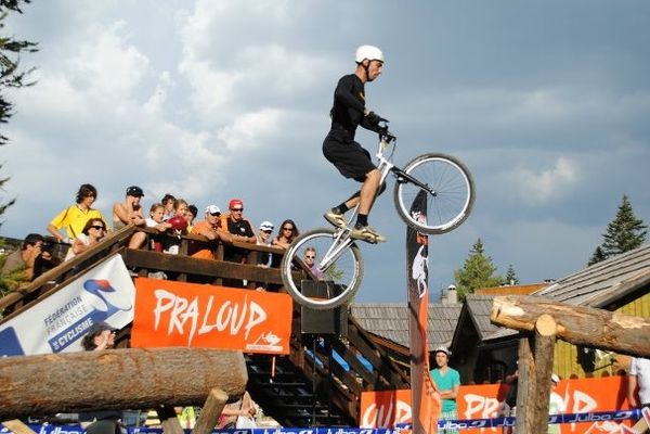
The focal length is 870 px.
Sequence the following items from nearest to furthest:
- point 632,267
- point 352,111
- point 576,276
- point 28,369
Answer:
point 28,369 → point 352,111 → point 632,267 → point 576,276

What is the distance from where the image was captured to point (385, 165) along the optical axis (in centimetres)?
938

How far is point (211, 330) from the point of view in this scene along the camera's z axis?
37.4 ft

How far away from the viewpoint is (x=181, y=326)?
11.1 meters

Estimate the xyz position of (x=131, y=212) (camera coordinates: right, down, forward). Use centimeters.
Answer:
(-257, -6, 1160)

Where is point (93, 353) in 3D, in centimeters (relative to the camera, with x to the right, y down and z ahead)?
(-160, 94, 605)

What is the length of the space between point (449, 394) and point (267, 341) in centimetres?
257

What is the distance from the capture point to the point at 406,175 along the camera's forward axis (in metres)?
9.48

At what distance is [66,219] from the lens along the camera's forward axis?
11.6 m

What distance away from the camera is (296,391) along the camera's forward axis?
14.6 meters

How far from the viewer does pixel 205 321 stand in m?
11.3

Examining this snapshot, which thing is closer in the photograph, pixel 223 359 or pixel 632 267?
pixel 223 359

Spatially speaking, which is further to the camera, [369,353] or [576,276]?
[576,276]

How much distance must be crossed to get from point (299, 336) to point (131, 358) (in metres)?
6.78

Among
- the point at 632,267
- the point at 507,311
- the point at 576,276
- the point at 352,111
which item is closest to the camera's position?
the point at 507,311

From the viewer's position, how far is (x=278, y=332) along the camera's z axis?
39.8ft

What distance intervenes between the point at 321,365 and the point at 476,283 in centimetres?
6604

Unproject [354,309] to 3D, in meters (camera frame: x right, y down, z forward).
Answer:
(1.13, 3.51, 33.03)

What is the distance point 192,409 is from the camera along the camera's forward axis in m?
14.5

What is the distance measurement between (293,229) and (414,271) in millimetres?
2887

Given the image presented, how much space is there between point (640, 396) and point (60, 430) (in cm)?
675

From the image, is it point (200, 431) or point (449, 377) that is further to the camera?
point (449, 377)

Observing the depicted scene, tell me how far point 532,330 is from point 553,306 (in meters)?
0.28
